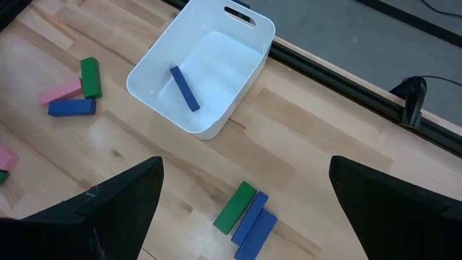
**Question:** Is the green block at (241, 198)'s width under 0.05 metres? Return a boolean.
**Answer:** true

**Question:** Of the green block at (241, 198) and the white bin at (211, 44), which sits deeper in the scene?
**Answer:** The white bin is more distant.

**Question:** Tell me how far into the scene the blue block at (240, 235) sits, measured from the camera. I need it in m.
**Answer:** Roughly 0.311 metres.

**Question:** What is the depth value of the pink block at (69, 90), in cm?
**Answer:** Estimated at 39.8 centimetres.

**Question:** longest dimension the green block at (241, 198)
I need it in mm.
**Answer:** Around 74 millimetres, longest side.

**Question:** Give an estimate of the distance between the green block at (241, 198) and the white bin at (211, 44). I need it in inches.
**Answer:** They're about 10.4 inches apart.

